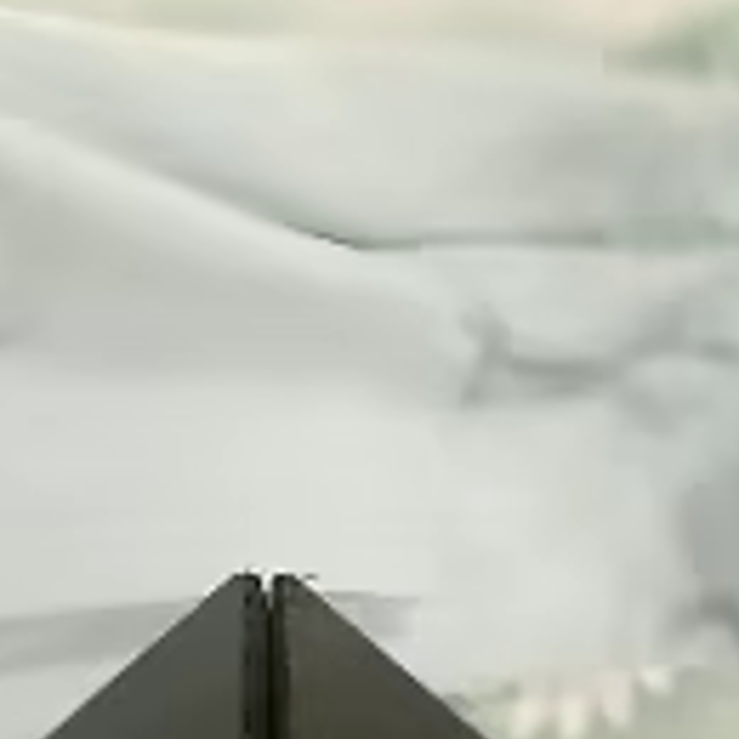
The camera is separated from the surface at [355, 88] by 345 mm.
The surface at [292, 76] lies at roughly 335 mm from the camera.
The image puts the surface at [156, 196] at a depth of 321 mm.
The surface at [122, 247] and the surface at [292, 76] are 60 mm apart.
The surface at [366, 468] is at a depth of 374 mm.
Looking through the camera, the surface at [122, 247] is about 320 mm away.
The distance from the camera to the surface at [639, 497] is 434 mm.
